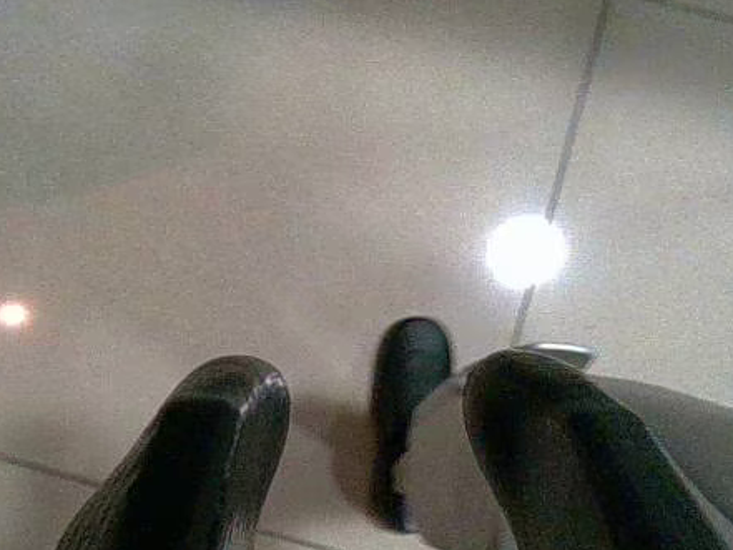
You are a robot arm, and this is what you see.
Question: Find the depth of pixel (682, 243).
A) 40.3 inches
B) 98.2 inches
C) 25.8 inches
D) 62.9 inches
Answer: C) 25.8 inches

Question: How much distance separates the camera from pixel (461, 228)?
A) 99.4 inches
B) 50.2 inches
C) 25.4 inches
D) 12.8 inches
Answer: C) 25.4 inches

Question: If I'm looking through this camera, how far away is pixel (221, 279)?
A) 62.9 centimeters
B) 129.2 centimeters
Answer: A) 62.9 centimeters

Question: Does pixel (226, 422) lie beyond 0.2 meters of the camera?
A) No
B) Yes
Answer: A) No

